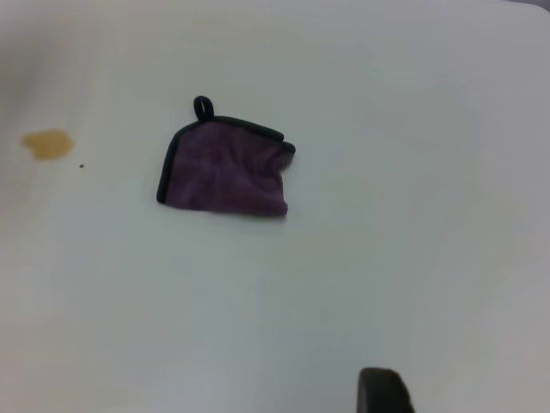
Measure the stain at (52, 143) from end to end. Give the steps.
Physical size ≈ 4.0 cm
Edges: (29, 149), (71, 140)
Size in the image = √((71 - 29)² + (149 - 140)²) = 43 px
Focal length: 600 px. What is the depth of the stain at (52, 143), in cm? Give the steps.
Distance from the camera = focal length × physical size / size in the image = 600 × 4.0 / 43 = 55.8 cm
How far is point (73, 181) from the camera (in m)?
0.570
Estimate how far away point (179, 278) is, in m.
0.524
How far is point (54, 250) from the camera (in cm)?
53.1
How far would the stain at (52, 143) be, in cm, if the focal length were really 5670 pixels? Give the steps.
Distance from the camera = focal length × physical size / size in the image = 5670 × 4.0 / 43 = 527.4 cm
